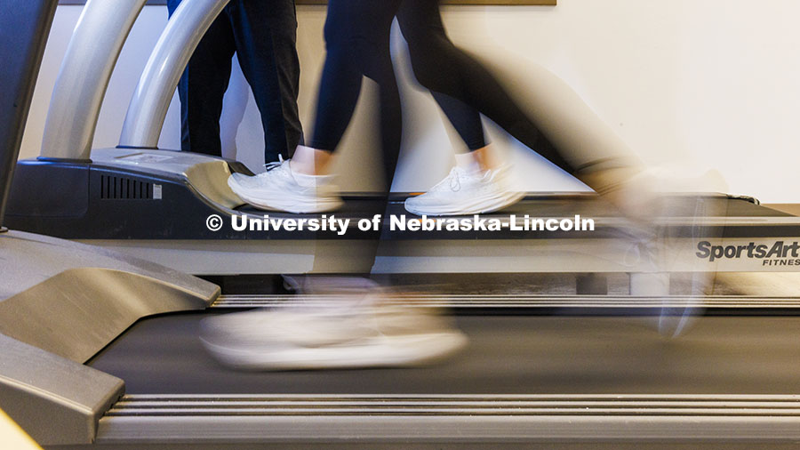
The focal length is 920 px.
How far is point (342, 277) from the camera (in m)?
1.213
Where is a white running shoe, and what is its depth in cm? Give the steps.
Position in the image: (328, 337)
Edges: (200, 337), (464, 337)
Span in the image = 464 - 200 = 264 px
Real span: about 31.5 cm
Distance from the camera = focal length * real span / span in the image = 920 * 31.5 / 264 = 109.8 cm
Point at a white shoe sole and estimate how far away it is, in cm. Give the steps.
Position in the image: (341, 352)
Edges: (216, 357), (464, 344)
Span in the image = sqrt((464 - 216)^2 + (357 - 344)^2) = 248 px
Real span: about 28.5 cm
Distance from the camera = focal length * real span / span in the image = 920 * 28.5 / 248 = 105.7 cm
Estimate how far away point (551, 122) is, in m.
1.208
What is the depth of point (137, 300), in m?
1.261
